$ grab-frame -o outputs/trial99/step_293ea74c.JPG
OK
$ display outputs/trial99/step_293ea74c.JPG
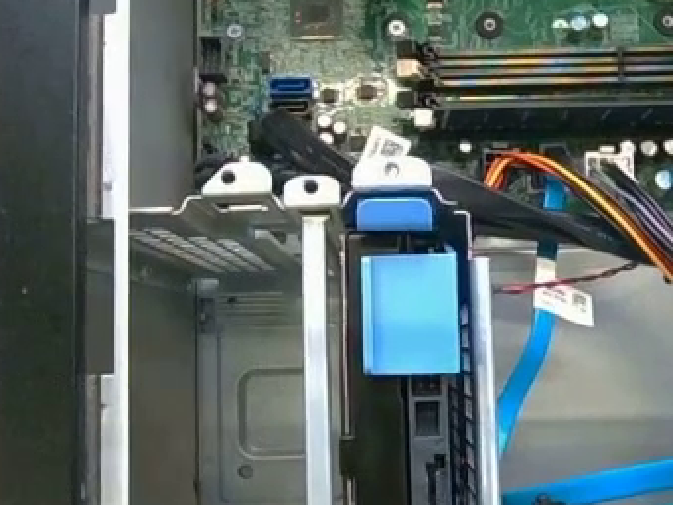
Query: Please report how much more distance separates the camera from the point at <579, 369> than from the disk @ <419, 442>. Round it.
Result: Approx. 15 centimetres.
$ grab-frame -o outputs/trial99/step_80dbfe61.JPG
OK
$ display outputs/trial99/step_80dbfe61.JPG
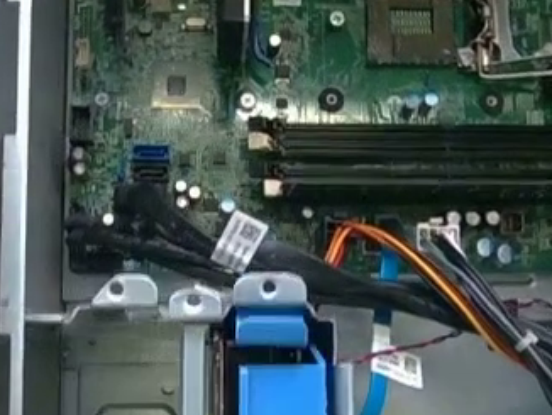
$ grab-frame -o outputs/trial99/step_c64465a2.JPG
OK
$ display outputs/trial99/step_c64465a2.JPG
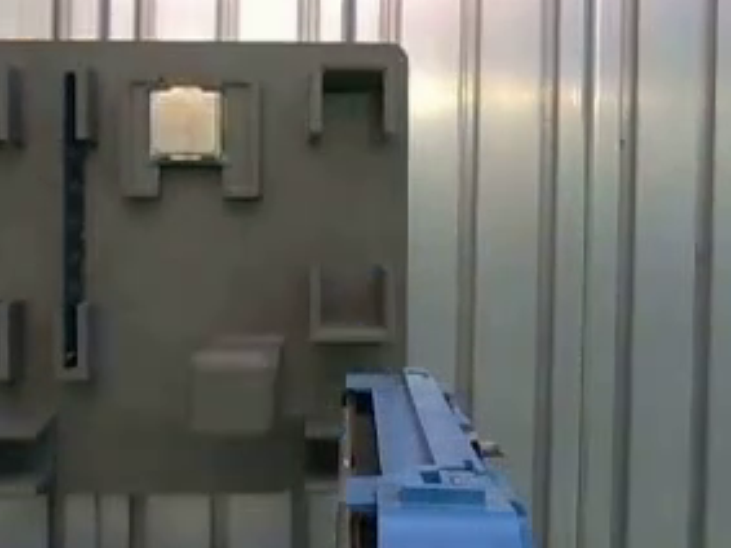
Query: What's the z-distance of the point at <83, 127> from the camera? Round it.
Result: Approx. 47 centimetres.
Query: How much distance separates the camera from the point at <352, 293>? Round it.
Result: Approx. 49 centimetres.
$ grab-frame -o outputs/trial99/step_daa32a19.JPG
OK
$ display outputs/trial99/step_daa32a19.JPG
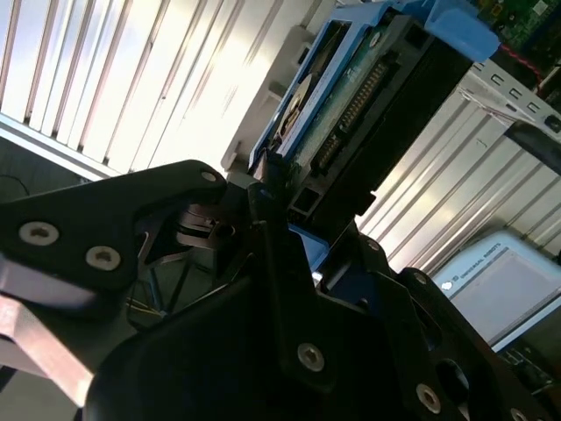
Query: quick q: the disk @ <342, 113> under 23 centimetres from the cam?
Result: Yes.
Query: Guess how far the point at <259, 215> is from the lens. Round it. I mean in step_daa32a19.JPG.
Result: Approx. 10 centimetres.
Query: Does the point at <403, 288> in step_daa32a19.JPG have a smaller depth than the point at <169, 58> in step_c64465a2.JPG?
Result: Yes.
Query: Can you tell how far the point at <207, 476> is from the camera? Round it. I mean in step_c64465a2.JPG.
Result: Approx. 50 centimetres.
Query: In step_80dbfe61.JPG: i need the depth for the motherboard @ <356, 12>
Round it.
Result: Approx. 33 centimetres.
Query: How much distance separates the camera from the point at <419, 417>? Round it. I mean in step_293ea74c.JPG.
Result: Approx. 17 centimetres.
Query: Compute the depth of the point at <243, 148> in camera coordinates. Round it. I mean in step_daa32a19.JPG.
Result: Approx. 50 centimetres.
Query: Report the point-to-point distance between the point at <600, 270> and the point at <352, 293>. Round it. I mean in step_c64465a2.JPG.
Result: Approx. 13 centimetres.
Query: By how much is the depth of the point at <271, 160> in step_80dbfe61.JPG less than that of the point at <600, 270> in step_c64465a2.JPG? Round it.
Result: 21 centimetres.
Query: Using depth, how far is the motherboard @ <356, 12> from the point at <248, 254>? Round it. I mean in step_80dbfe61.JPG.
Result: Approx. 15 centimetres.
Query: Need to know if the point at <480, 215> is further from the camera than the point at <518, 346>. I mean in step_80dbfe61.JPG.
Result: Yes.
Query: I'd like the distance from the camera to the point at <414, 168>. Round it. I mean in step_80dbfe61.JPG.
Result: Approx. 31 centimetres.
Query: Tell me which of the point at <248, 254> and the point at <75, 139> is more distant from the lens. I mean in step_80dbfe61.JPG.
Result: The point at <75, 139>.
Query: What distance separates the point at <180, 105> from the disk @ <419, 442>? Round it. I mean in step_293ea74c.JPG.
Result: Approx. 17 centimetres.
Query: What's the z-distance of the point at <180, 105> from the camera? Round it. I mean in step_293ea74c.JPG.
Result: Approx. 30 centimetres.
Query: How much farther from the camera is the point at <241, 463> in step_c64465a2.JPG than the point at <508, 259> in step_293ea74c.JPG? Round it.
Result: 23 centimetres.
